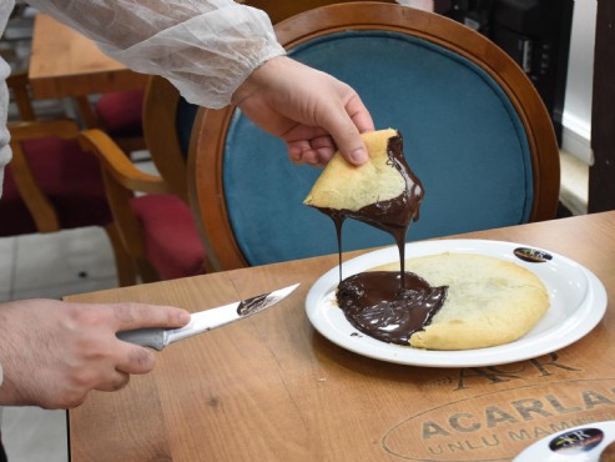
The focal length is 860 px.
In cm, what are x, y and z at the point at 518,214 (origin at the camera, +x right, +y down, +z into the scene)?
(42, -3, 170)

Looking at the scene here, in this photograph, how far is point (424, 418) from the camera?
91 cm

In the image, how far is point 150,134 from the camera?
7.69 ft

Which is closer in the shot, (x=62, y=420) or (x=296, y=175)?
(x=296, y=175)

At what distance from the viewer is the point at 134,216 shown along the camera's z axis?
2533mm

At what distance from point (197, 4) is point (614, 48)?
1.19 metres

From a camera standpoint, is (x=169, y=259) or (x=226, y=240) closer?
(x=226, y=240)

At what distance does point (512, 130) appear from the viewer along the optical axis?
167 centimetres

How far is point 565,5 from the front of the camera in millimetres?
2420

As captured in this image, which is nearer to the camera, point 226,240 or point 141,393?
point 141,393

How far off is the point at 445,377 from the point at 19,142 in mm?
2028

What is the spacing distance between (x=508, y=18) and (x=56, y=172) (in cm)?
152

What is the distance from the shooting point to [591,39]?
2.62 m

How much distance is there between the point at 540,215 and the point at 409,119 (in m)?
0.32

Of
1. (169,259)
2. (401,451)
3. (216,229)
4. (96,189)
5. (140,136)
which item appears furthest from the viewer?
(140,136)

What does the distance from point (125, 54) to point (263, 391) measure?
616mm

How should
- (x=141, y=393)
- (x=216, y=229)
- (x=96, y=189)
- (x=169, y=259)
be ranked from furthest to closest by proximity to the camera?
1. (x=96, y=189)
2. (x=169, y=259)
3. (x=216, y=229)
4. (x=141, y=393)

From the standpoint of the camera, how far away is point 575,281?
113cm

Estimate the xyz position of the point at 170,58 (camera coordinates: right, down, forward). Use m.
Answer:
(-0.21, -0.27, 1.34)

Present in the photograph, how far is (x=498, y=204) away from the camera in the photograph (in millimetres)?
1697

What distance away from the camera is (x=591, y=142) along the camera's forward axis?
224cm

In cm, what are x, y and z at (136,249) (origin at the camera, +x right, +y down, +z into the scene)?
(-51, 5, 257)

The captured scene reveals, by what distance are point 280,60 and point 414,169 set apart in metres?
0.46
